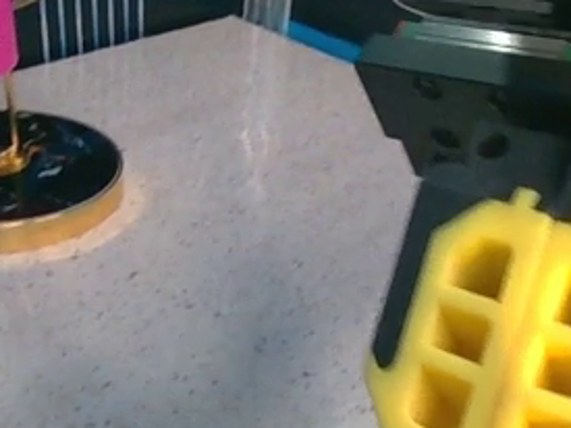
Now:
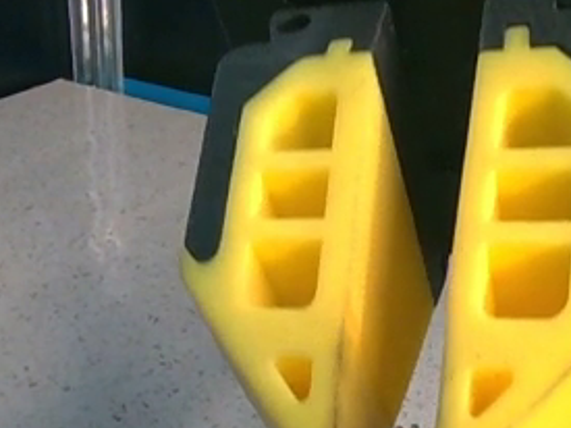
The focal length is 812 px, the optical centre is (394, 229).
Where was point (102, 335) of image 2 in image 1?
[252, 270]
